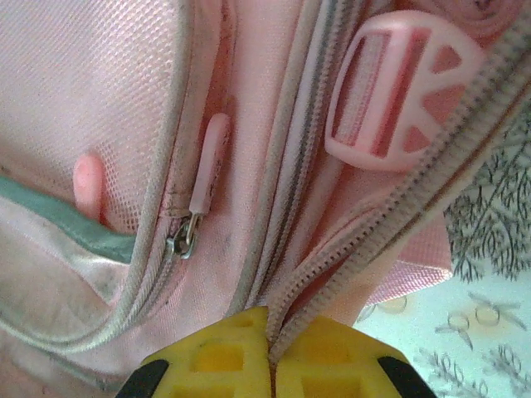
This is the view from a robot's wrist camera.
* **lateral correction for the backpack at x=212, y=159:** left
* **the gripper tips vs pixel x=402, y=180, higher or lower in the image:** lower
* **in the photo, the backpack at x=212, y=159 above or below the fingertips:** above
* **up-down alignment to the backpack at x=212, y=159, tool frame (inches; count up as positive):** 1.6
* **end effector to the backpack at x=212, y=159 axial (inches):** 0.9
